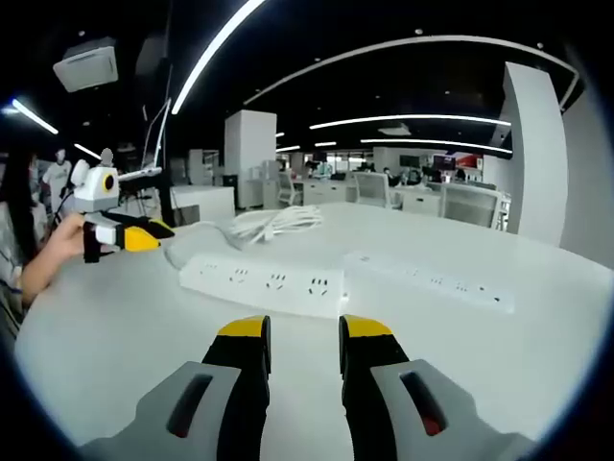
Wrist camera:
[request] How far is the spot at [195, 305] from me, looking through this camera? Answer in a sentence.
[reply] Measured from the camera, the spot at [195, 305] is 0.20 meters away.
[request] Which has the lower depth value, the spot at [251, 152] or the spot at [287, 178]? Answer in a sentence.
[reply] When the spot at [251, 152] and the spot at [287, 178] are compared by distance to the camera, the closer is the spot at [287, 178].
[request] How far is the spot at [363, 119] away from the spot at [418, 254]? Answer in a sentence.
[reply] The actual distance between the spot at [363, 119] and the spot at [418, 254] is close to 4.78 meters.
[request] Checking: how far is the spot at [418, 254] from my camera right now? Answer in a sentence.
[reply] The depth at the spot at [418, 254] is 0.35 meters.
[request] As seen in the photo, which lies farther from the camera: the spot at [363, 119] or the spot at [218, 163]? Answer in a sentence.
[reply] When the spot at [363, 119] and the spot at [218, 163] are compared by camera distance, the farther is the spot at [218, 163].
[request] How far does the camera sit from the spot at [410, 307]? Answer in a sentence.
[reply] The range from the camera to the spot at [410, 307] is 0.20 meters.
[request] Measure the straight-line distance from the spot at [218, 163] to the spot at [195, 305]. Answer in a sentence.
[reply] The spot at [218, 163] and the spot at [195, 305] sit about 5.48 meters from each other.
